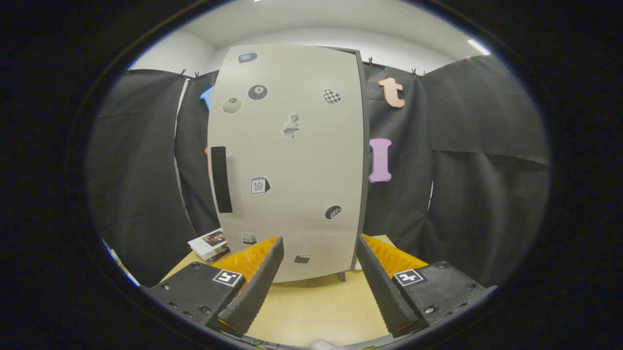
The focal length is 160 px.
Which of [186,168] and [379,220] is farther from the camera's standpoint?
[379,220]

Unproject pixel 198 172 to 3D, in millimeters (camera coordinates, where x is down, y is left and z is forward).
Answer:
(-31, 783, 824)

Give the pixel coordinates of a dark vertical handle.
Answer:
(221, 179)

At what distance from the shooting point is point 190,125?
0.77m

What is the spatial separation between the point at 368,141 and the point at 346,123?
3.17 inches

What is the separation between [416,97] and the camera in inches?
33.66

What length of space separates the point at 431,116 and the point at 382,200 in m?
0.82

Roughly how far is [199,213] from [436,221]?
1.73 m

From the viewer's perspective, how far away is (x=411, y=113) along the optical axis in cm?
88.0

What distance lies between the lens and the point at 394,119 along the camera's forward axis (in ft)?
2.96

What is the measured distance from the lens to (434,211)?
2.955 feet

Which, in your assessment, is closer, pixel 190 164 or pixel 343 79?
pixel 343 79

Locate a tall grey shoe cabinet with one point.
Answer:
(292, 161)

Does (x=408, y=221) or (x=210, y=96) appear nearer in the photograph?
(x=210, y=96)

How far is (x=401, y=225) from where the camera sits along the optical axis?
1.04 metres

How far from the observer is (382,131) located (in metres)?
0.92

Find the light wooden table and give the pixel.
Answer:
[316,302]

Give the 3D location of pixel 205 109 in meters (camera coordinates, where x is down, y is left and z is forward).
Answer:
(-0.552, 0.783, 0.795)

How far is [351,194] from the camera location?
0.39m

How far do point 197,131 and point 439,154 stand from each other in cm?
170.3
